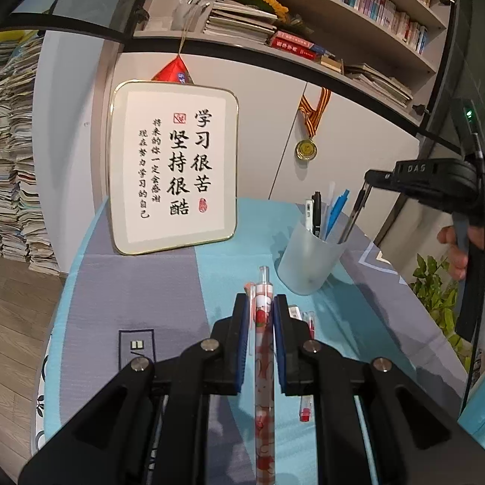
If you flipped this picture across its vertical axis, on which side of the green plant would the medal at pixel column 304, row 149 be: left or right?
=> Right
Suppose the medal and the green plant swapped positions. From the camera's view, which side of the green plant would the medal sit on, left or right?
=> Right
